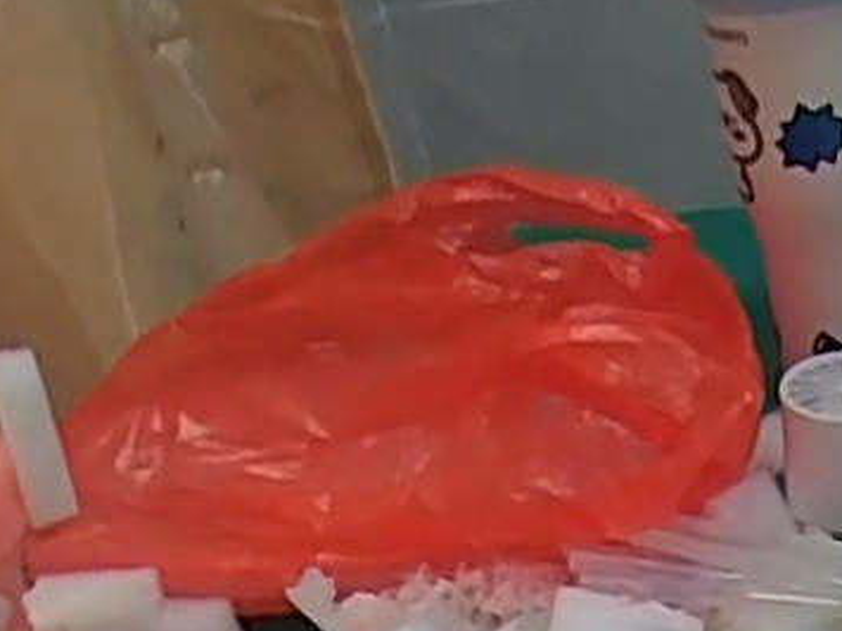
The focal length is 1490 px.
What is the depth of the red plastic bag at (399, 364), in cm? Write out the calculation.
Edges: (30, 541), (763, 399)
Real size ≈ 29.4 cm
Size in the image = sqrt((763 - 30)^2 + (541 - 399)^2) = 747 px
Distance = focal length * real size / size in the image = 1490 * 29.4 / 747 = 58.6 cm
